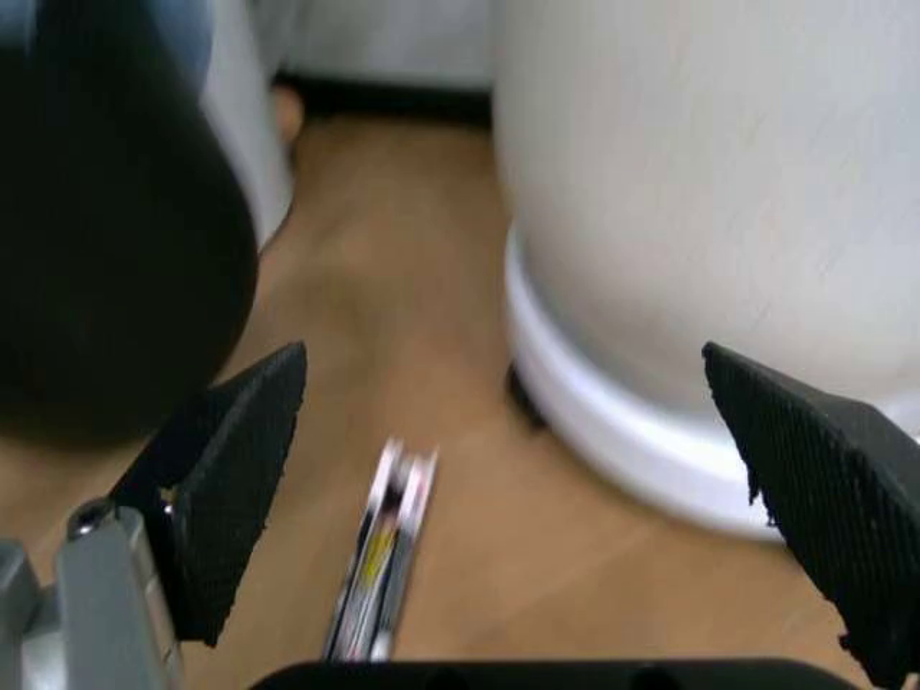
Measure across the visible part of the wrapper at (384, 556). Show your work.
Real size ~ 5.2 cm
Opposite edges: (356, 548), (412, 564)
Size in the image = sqrt((412 - 356)**2 + (564 - 548)**2) = 58 px
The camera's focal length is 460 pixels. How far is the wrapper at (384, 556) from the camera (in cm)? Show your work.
Distance = focal length * real size / size in the image = 460 * 5.2 / 58 = 41.2 cm
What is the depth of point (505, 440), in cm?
48.4
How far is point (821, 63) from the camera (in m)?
0.19
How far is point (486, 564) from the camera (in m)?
0.41
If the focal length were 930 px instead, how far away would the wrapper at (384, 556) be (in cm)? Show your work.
Distance = focal length * real size / size in the image = 930 * 5.2 / 58 = 83.4 cm
